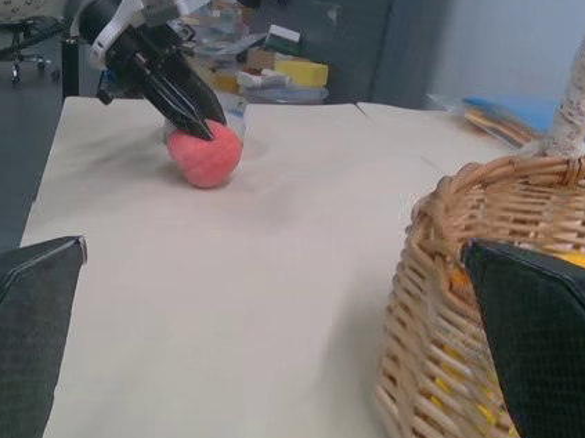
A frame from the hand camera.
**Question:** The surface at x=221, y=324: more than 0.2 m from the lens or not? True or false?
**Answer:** True

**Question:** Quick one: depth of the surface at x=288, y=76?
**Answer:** 1.379 m

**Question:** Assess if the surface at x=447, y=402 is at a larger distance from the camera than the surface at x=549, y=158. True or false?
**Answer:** False

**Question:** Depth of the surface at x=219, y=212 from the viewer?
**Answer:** 0.427 m

